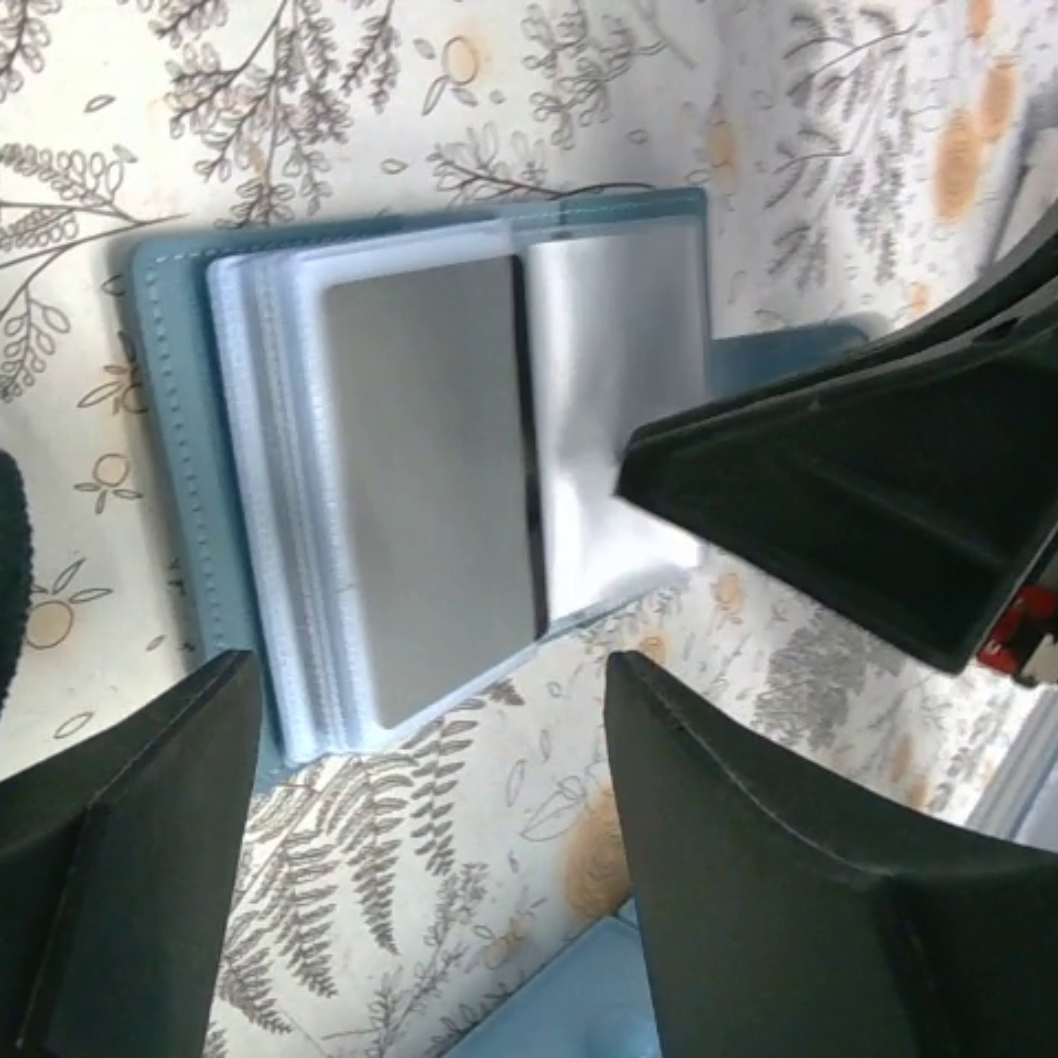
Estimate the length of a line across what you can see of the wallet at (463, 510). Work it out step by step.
Physical size ≈ 9.9 cm
Edge pixels: (408, 217), (495, 676)
Apparent size = √((495 - 408)² + (676 - 217)²) = 467 px
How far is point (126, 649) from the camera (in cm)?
16.7
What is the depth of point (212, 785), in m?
0.115
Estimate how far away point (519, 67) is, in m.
0.202
